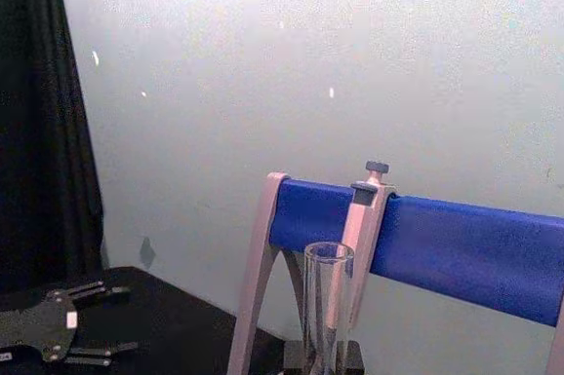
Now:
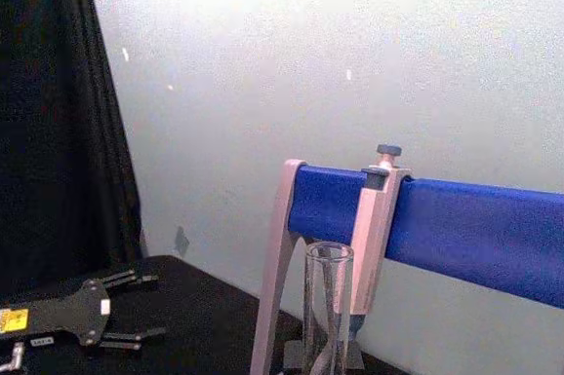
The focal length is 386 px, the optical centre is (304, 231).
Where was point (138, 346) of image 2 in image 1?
[107, 362]
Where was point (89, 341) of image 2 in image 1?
[53, 357]
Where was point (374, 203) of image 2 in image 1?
[362, 217]
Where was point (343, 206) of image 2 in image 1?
[326, 220]
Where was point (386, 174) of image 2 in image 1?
[375, 191]
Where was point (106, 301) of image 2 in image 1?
[73, 314]
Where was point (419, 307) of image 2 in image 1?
[394, 322]
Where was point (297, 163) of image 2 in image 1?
[280, 176]
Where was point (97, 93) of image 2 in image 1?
[62, 95]
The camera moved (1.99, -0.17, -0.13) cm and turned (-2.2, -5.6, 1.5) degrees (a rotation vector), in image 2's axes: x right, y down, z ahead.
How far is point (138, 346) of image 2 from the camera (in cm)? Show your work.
Match in image 1: (107, 362)
Lens distortion: small
With the camera's turn undone = (107, 362) rotated by (2.2, 5.6, -1.5) degrees = (158, 345)
Disparity in x = 158 - 138 = 20 px
Pixels from centre = 158 - 304 = -146 px
Depth = (focal length * move right - pixels from centre * move ahead) / disparity = (386 * 1.99 - (-146) * (-0.13)) / 20 = (768.14 - 18.98) / 20 = 749.16 / 20 = 37.5 cm
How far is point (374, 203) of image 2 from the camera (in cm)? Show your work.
Match in image 1: (362, 217)
Lens distortion: small
With the camera's turn undone = (362, 217) rotated by (2.2, 5.6, -1.5) degrees = (401, 200)
Disparity in x = 401 - 374 = 27 px
Pixels from centre = 401 - 304 = 97 px
Depth = (focal length * move right - pixels from centre * move ahead) / disparity = (386 * 1.99 - 97 * (-0.13)) / 27 = (768.14 - (-12.61)) / 27 = 780.75 / 27 = 28.9 cm
